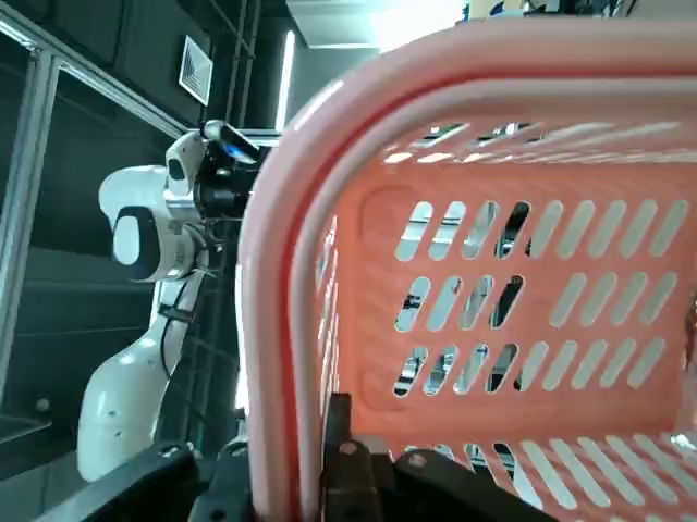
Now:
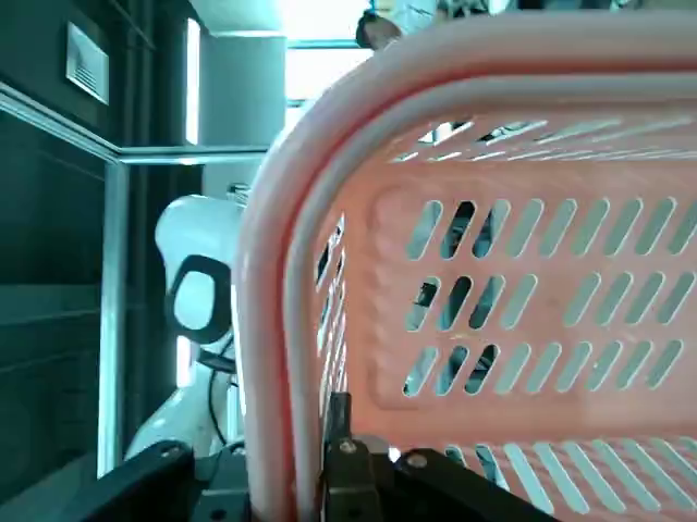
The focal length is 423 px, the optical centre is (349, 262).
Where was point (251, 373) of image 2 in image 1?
moved
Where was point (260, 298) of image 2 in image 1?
moved
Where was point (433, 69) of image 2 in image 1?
moved
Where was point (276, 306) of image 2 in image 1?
moved
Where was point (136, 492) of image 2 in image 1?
on the gripper
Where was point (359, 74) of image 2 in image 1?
moved
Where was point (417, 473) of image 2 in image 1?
on the gripper
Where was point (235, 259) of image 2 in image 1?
moved
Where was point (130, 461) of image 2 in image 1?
on the gripper
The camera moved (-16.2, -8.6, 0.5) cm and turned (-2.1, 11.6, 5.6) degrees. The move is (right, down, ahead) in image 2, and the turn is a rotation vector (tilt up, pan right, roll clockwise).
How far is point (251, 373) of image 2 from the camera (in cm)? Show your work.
Same point in image 1: it moved, so can't triangulate
Estimated depth: about 8.1 cm
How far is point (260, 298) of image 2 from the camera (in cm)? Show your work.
Same point in image 1: it moved, so can't triangulate
Estimated depth: about 7.8 cm
